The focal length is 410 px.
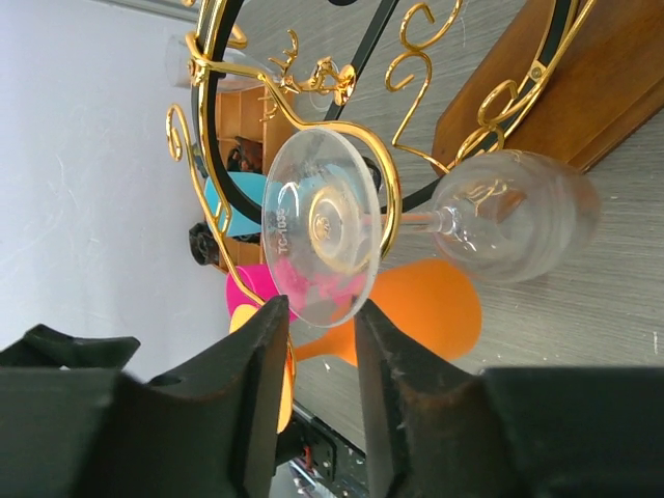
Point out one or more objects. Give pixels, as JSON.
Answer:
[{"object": "clear glass", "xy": [515, 213]}]

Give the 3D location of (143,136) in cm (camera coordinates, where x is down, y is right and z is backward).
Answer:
(-22.7, -35.4, -78.4)

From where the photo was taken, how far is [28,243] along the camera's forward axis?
2.302 feet

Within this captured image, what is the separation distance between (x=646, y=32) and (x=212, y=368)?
1.148ft

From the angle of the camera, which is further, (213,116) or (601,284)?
(601,284)

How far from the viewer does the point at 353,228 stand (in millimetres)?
126

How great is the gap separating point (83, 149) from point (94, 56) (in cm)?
16.6

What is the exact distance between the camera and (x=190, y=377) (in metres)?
0.074

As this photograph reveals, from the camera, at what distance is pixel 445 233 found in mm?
215

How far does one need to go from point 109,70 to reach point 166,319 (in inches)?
19.45

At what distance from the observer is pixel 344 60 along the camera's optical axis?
0.529 metres

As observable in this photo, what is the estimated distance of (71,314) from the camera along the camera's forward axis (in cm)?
75.7

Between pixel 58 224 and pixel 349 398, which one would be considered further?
pixel 58 224

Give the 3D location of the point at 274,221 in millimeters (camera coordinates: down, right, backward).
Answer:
(-13, -21, -164)

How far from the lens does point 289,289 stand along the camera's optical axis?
15.5 cm

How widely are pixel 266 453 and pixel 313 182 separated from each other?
0.088 meters

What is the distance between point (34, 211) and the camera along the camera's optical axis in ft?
2.295

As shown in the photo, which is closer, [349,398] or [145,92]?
[349,398]
